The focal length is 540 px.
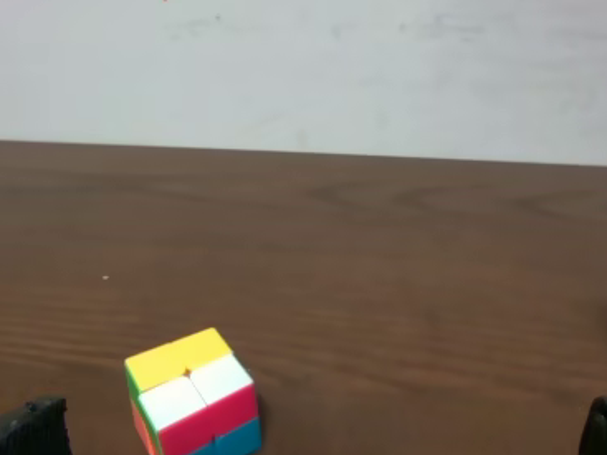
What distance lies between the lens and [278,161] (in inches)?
23.29

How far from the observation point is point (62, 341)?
0.351m

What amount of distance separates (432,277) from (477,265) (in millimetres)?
42

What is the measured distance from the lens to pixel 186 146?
0.622 metres

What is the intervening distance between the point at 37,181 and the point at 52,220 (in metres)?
0.092

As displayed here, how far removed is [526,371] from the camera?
0.330m

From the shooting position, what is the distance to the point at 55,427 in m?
0.095

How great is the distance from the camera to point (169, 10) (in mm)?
545

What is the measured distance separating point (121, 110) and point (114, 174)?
8.7 centimetres

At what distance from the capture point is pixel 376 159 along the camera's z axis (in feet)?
1.960

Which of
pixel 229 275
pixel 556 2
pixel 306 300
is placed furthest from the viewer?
pixel 556 2

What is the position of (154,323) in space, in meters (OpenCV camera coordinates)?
(-0.101, 0.065, 0.367)

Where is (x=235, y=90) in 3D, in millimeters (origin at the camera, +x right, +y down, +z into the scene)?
(-72, -147, 581)

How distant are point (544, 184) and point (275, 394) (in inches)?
15.12

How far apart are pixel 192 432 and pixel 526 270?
296 mm

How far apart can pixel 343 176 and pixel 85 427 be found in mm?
354

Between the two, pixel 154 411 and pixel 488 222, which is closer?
pixel 154 411

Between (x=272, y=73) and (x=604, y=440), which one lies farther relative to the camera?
(x=272, y=73)

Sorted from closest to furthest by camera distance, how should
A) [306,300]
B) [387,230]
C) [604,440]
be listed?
[604,440]
[306,300]
[387,230]

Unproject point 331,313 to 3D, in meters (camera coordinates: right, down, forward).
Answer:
(0.020, 0.060, 0.376)

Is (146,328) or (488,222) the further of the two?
(488,222)

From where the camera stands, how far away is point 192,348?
0.272 m

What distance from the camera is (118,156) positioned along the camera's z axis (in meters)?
0.603
